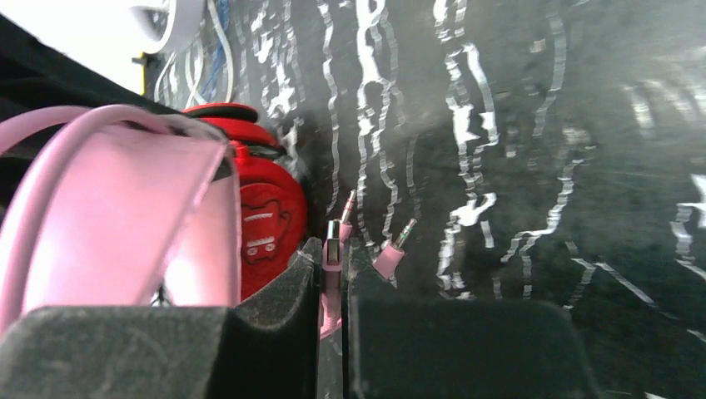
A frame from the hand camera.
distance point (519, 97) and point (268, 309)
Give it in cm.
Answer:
11.8 centimetres.
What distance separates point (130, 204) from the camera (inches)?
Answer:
4.3 inches.
